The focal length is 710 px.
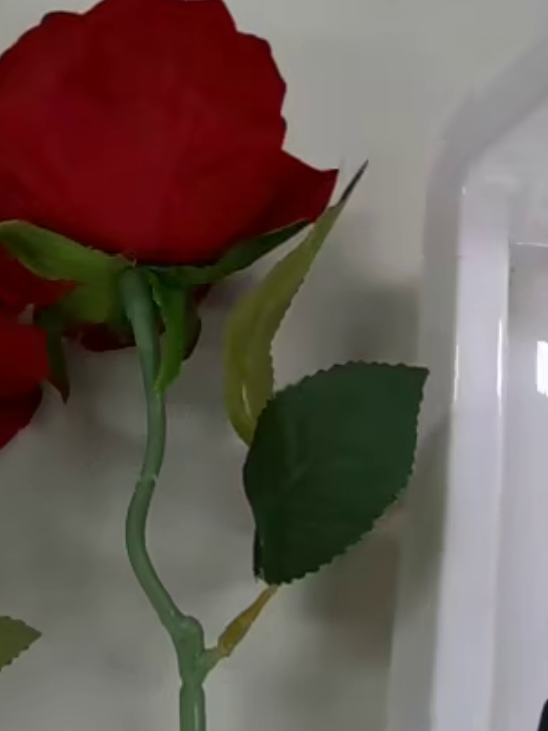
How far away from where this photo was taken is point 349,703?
179mm

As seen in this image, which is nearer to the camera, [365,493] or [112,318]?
[365,493]

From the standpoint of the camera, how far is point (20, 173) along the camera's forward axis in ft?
0.471

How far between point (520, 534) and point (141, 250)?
0.402 feet

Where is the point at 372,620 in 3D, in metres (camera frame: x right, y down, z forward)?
(0.025, 0.066, 0.184)

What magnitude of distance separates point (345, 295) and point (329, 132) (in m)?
0.054

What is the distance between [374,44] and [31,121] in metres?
0.133

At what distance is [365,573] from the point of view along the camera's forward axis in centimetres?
18.7

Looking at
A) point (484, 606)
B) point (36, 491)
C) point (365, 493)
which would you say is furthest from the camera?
point (36, 491)

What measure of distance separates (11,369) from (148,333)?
32 millimetres

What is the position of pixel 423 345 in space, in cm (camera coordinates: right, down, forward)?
(4.0, -0.5, 19.6)

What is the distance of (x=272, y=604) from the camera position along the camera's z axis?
0.184 metres

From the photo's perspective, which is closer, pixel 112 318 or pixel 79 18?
pixel 79 18

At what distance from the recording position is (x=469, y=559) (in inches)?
6.29

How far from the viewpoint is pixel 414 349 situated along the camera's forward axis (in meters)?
0.205

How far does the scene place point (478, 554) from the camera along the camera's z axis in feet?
0.525

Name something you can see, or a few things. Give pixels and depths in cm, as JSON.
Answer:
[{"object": "stem", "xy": [191, 730], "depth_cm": 17.1}]

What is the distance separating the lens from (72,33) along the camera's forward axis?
144mm
